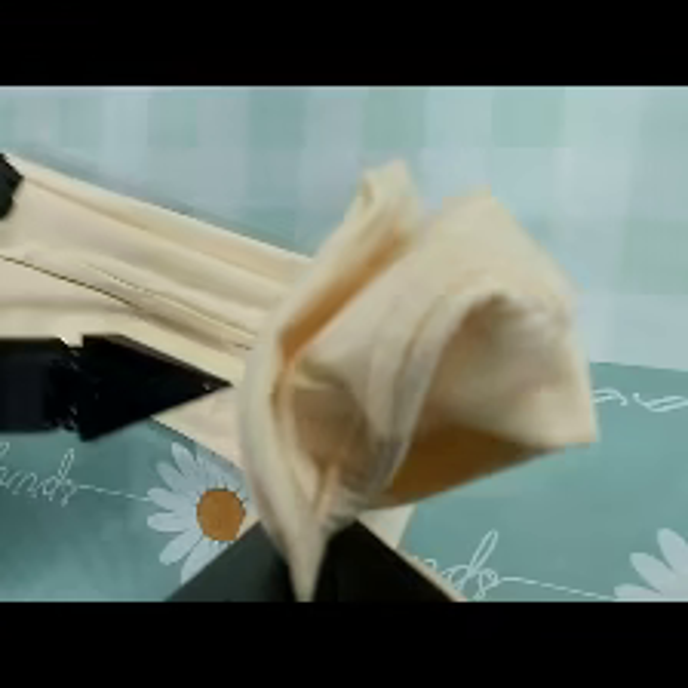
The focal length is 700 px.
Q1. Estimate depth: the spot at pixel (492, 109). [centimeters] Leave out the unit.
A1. 41.0

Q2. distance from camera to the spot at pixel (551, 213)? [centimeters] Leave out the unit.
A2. 40.3

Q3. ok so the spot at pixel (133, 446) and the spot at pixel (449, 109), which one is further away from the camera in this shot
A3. spot at pixel (133, 446)

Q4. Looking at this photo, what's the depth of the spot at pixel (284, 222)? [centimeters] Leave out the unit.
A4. 46.2

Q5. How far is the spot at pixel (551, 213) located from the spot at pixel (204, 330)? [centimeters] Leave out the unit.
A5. 22.7

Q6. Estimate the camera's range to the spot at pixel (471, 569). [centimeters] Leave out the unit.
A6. 42.7

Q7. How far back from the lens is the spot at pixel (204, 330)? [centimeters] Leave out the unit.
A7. 47.1

